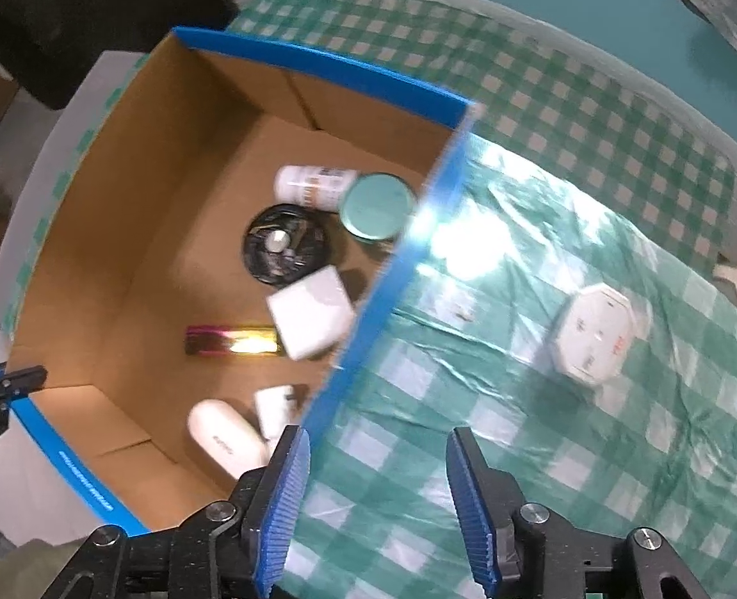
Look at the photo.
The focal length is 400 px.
What distance separates the point at (614, 363) from the camera in centimeters? Answer in a sentence. The distance from the camera to the point at (614, 363) comes out to 22.5 centimeters.
What distance separates the green-and-white checked cloth at (637, 437) from the camera in centimeters? Use a full sentence. The distance from the camera to the green-and-white checked cloth at (637, 437) comes out to 23.2 centimeters.
What distance separates the point at (161, 466) from the camera in centimeters? Answer in a sentence. The distance from the camera to the point at (161, 466) comes out to 26.6 centimeters.
What distance separates the point at (120, 271) from the camera in centimeters? Answer in a sentence. The distance from the camera to the point at (120, 271) comes out to 29.4 centimeters.
What distance separates the point at (403, 441) from the camera in centimeters? Answer in a sentence. The distance from the camera to the point at (403, 441) comes out to 26.1 centimeters.
What distance separates the point at (438, 546) from the camera in centimeters? Answer in a sentence. The distance from the camera to the point at (438, 546) comes out to 24.5 centimeters.
For the point at (48, 302) and the point at (689, 202), whose distance to the camera is larger? Use a full sentence. Between the point at (689, 202) and the point at (48, 302), the one that lies farther from the camera is the point at (689, 202).
